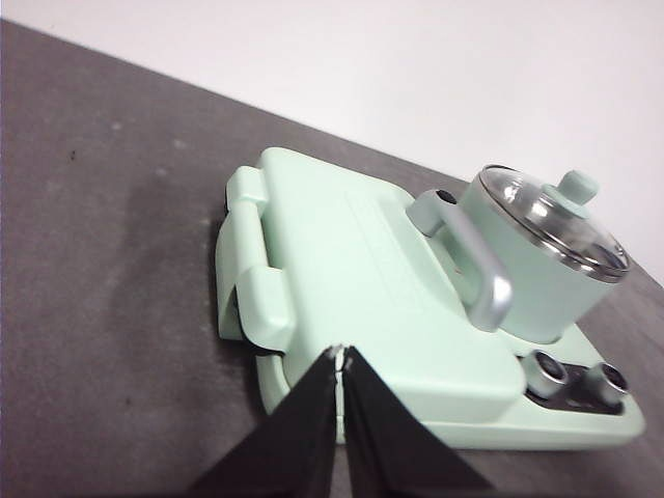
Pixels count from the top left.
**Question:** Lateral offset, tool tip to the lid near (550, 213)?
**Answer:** 18.7 cm to the right

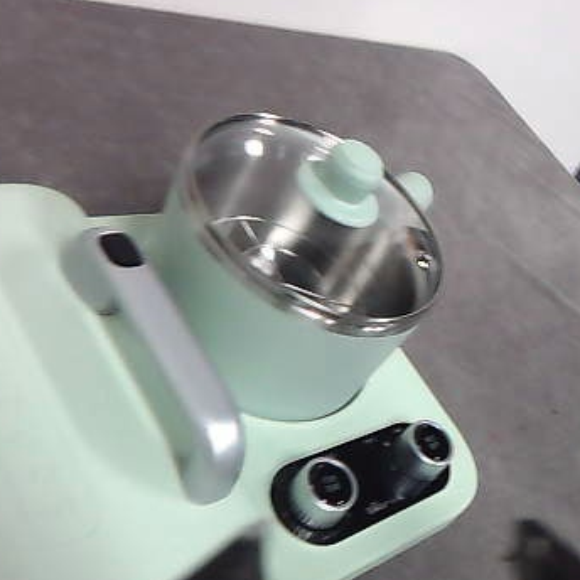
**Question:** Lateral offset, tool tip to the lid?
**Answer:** 5.2 cm to the left

